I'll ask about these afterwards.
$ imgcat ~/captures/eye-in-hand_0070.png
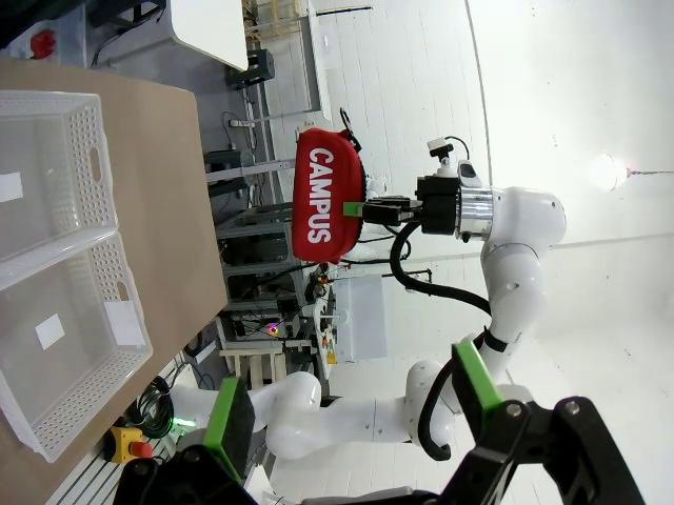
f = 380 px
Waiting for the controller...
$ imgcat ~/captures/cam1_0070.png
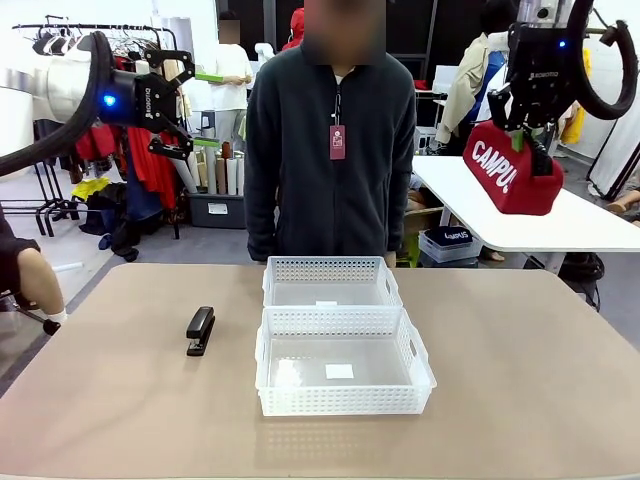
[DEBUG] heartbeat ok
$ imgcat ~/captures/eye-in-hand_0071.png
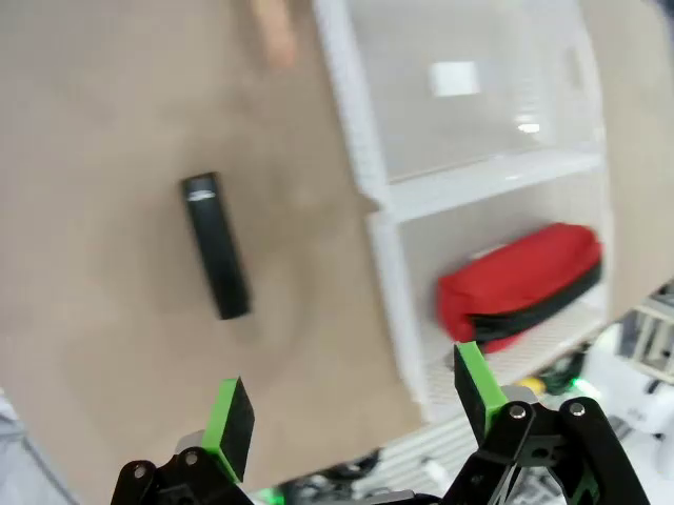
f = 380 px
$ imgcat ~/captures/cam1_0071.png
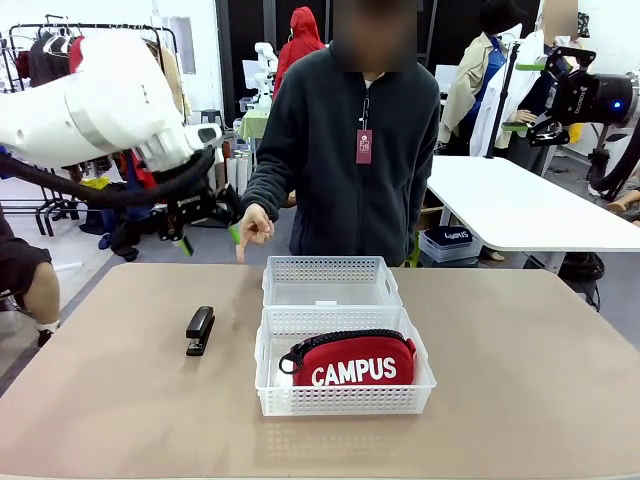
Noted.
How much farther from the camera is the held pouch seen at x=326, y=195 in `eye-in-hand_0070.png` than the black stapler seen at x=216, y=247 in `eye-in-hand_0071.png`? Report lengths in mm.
301 mm.
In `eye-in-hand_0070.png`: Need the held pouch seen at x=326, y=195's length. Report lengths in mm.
207 mm.
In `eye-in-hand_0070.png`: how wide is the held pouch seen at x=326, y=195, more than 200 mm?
No.
